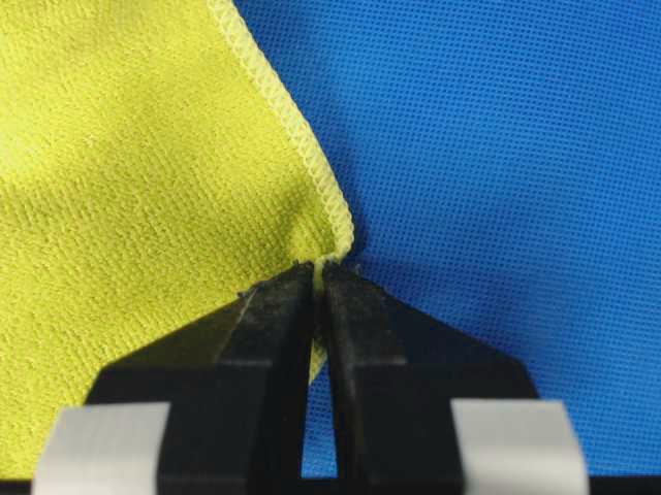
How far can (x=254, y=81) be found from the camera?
0.571ft

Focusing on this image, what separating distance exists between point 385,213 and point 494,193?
2.7 centimetres

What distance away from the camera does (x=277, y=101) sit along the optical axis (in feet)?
0.566

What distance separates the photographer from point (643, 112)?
166mm

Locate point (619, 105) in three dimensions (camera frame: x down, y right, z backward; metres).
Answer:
(-0.038, 0.072, -0.166)

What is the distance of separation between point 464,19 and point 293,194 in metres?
0.061

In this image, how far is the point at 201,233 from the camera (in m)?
0.168

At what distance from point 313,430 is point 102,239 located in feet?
0.240

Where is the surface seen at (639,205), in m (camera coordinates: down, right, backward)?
(-0.013, 0.077, -0.165)

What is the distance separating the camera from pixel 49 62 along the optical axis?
172 millimetres

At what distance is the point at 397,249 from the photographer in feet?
0.538

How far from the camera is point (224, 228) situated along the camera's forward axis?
16.9 cm

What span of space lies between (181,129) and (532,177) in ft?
0.292

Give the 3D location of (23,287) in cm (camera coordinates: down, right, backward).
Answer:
(0.7, -7.5, -16.6)

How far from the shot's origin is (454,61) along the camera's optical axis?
166mm

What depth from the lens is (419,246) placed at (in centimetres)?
16.4

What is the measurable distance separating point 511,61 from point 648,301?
6.8cm

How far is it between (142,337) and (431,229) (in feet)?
0.251
